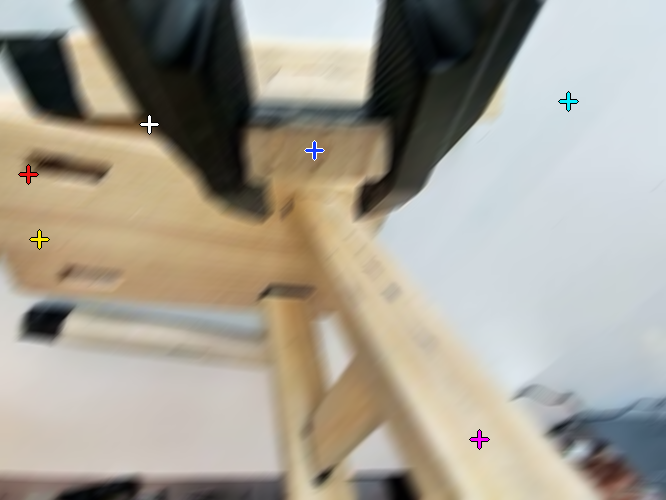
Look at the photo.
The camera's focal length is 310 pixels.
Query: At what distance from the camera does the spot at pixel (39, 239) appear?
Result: Approx. 0.176 metres.
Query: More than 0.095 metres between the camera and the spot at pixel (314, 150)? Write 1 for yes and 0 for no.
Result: 0
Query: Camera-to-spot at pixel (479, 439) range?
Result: Approx. 0.075 metres.
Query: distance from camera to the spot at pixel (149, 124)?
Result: Approx. 0.060 metres.
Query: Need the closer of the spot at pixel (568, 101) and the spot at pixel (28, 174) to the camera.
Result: The spot at pixel (28, 174).
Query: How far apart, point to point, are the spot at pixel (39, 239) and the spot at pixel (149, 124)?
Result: Approx. 0.172 metres.
